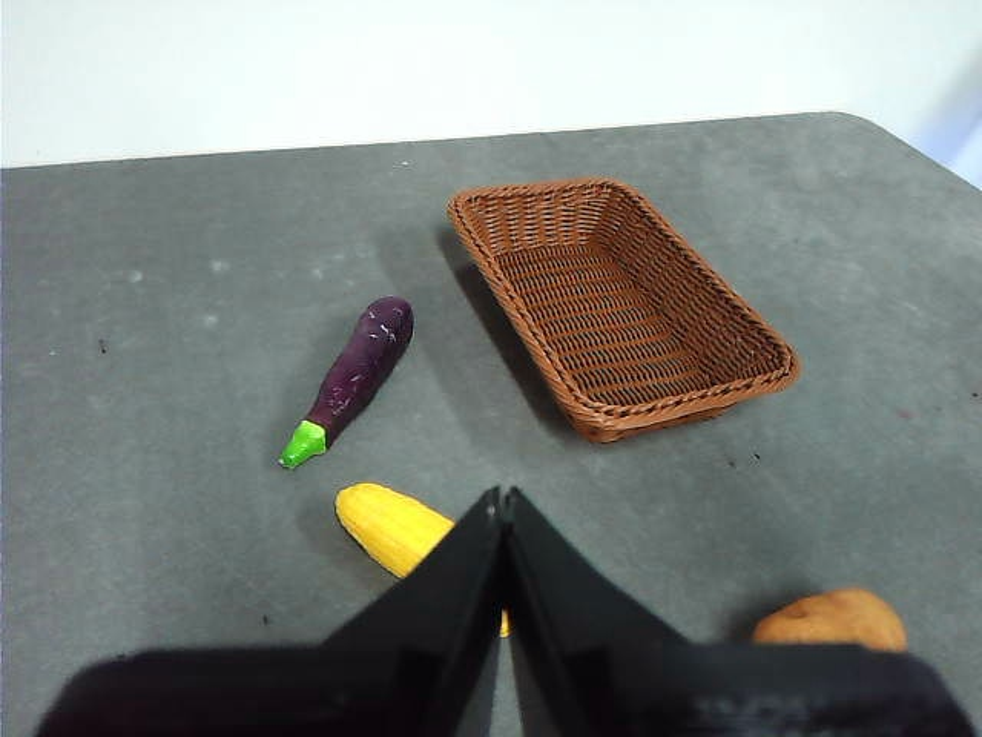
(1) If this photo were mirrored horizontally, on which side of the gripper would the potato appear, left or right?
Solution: Left
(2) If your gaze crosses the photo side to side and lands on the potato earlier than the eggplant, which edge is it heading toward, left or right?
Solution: Left
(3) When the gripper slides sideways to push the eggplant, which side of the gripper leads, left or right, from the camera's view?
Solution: Left
